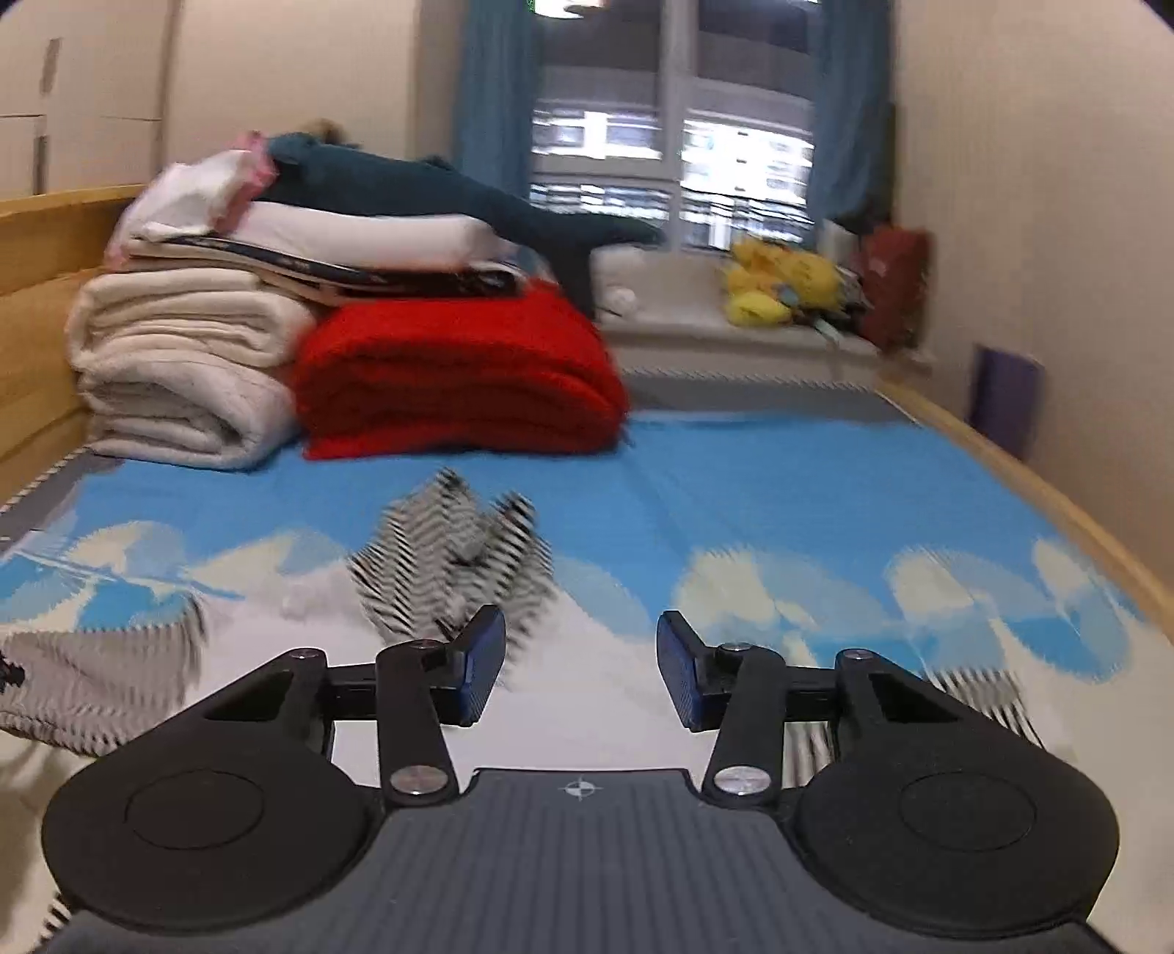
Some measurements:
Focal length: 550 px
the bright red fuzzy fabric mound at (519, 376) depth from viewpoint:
83.1 centimetres
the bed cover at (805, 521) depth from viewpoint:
74.7 centimetres
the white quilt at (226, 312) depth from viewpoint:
79.7 centimetres
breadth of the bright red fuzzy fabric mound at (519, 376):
24.7 centimetres
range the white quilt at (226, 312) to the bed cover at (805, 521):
102.8 centimetres
